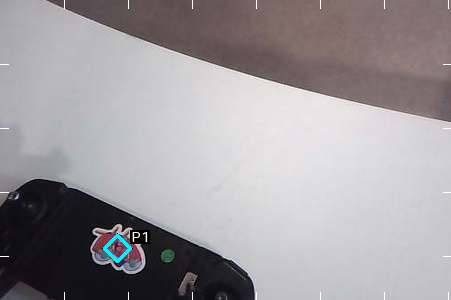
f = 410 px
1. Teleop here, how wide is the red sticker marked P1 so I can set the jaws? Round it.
Approx. 4 centimetres.
